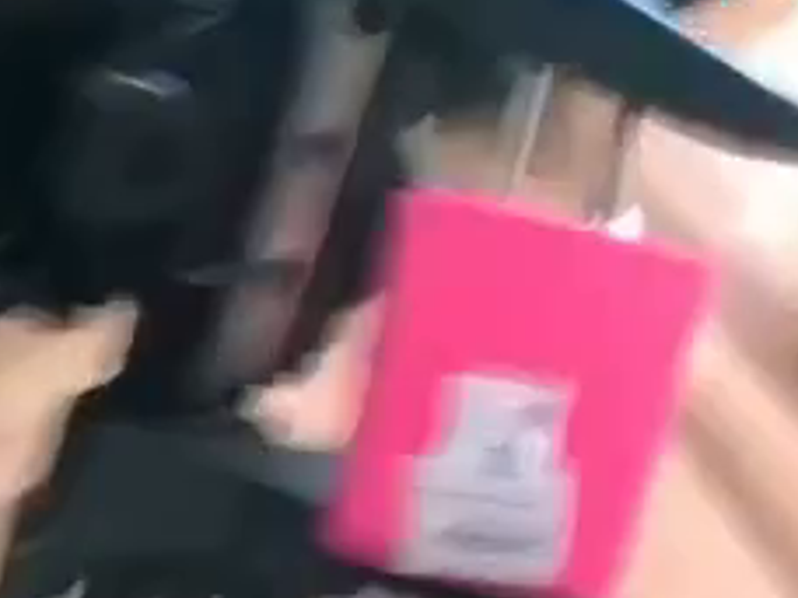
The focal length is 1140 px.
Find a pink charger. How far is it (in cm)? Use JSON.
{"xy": [544, 312], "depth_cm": 12.3}
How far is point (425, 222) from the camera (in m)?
0.119
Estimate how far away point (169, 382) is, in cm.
17.4
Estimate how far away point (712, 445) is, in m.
0.441
